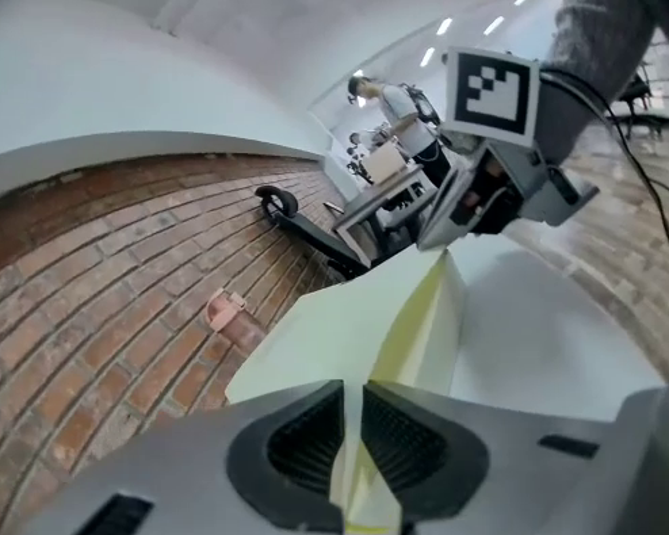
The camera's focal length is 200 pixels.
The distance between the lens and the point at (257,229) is 82.8 centimeters.
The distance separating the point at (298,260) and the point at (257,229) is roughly 23.1 centimeters.
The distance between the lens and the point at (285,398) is 8.2 centimeters.
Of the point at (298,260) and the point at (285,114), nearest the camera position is the point at (298,260).
